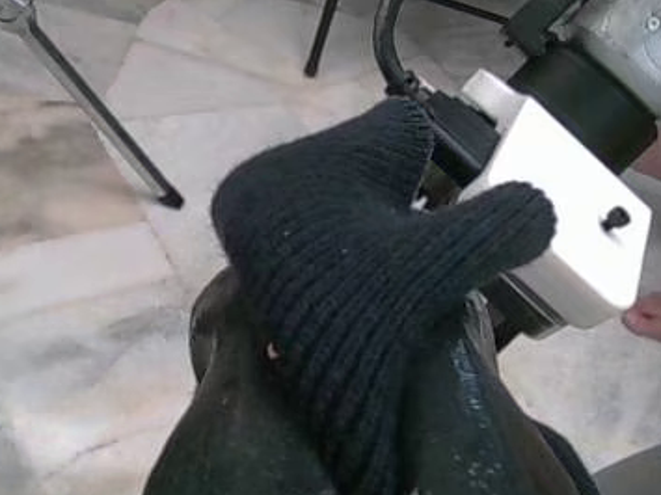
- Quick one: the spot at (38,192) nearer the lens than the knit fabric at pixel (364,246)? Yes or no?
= No
